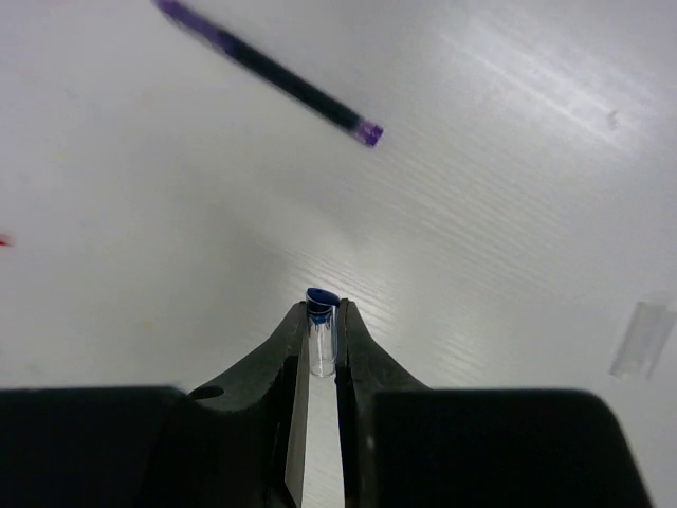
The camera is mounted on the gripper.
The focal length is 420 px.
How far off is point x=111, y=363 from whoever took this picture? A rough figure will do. 0.23 m.
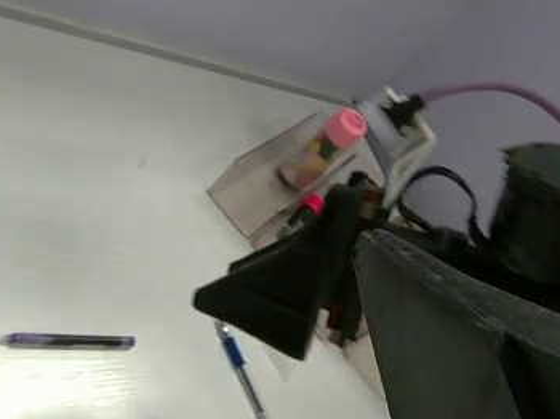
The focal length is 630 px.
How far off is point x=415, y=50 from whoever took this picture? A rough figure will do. 1.07 m.
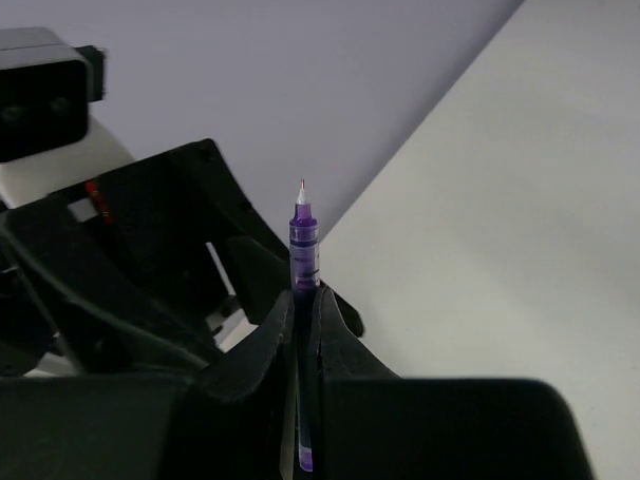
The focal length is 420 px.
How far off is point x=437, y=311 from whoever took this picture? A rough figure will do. 0.43 m.
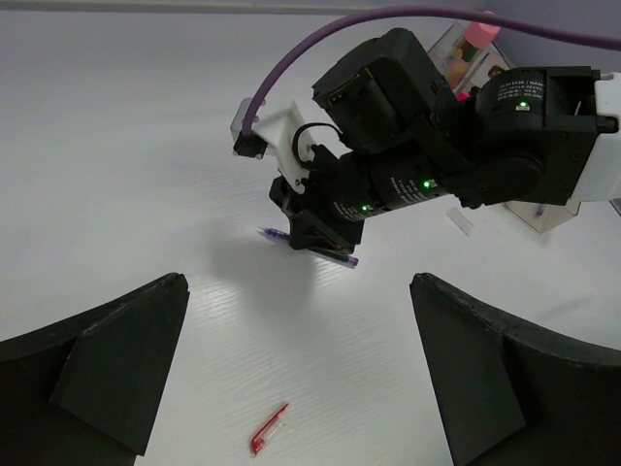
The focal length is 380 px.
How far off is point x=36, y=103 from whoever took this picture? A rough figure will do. 0.41 m.
